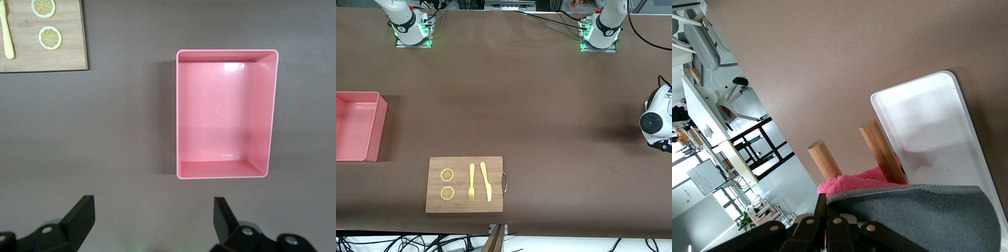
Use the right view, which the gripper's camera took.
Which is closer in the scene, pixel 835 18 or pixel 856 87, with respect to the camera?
pixel 835 18

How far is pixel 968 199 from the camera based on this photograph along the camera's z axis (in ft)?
0.411

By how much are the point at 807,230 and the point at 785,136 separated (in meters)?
0.446

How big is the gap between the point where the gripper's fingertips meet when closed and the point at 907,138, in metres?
0.134

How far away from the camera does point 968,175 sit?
8.56 inches

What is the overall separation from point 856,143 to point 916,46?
0.181m

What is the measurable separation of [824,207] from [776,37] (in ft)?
0.954

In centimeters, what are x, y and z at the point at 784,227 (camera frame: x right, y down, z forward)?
(-3.2, 5.6, 11.4)

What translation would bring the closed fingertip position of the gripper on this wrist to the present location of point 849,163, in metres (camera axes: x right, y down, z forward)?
(0.025, 0.004, 0.216)

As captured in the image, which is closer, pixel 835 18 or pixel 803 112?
pixel 835 18

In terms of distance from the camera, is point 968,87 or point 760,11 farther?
point 760,11

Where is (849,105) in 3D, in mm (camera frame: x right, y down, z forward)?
(11, -33, 293)

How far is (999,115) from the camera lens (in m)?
0.170

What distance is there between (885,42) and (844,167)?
0.260 metres

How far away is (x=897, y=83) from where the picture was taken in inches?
8.68

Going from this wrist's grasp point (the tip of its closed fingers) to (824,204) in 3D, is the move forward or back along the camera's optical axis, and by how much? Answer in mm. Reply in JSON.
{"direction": "back", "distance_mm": 24}

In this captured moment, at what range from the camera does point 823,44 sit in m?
0.263

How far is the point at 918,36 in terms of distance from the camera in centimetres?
18.1

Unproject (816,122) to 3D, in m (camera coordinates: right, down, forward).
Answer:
(-0.047, -0.012, 0.380)

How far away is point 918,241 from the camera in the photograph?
13.6 cm

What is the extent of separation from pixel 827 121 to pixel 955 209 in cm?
25.6

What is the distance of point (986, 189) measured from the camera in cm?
21.3

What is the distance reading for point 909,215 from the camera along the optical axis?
0.433 ft

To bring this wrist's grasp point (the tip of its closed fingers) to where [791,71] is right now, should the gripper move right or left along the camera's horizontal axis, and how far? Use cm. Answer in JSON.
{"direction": "left", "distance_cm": 7.6}

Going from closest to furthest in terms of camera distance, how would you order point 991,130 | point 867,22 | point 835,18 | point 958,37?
point 958,37
point 991,130
point 867,22
point 835,18

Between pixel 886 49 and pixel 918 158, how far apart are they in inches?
5.40

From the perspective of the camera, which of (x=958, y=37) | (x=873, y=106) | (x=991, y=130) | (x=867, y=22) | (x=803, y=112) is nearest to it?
(x=958, y=37)
